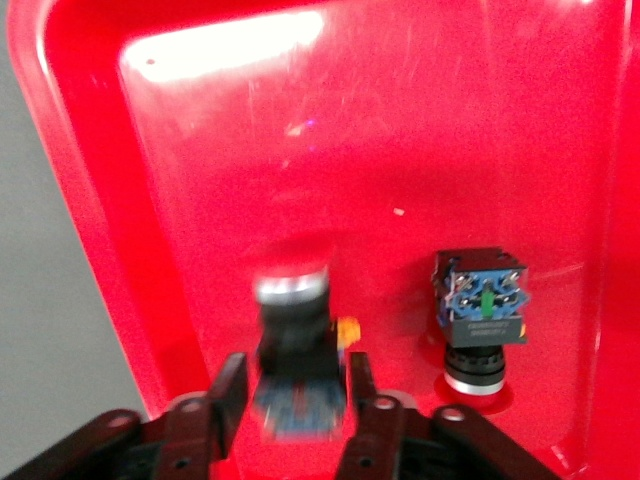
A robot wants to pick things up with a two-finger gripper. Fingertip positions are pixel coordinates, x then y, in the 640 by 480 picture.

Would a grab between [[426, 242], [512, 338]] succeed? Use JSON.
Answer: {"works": true}

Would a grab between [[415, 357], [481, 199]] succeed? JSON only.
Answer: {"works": true}

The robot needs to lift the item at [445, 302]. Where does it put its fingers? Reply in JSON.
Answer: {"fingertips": [[410, 292], [530, 284]]}

